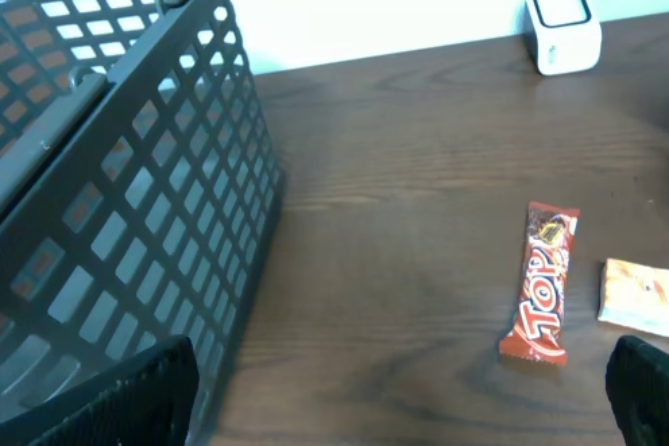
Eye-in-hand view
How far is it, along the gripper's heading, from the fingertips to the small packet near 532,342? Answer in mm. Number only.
205
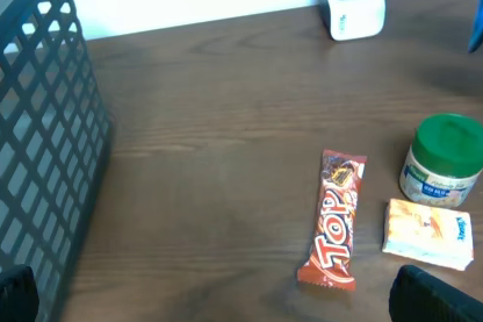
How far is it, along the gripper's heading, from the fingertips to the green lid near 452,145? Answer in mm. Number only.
254
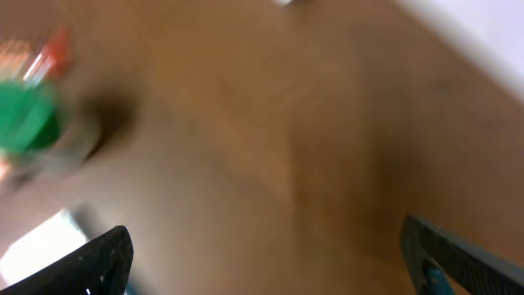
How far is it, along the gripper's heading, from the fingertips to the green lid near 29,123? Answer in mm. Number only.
114
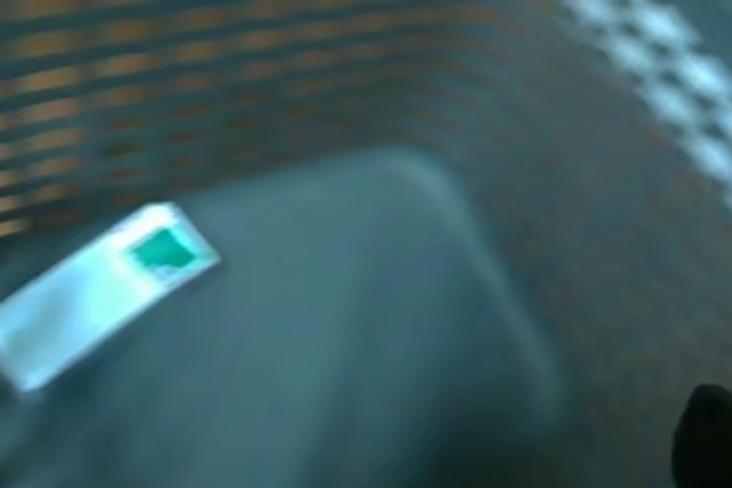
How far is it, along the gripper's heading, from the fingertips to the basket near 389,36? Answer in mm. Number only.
352
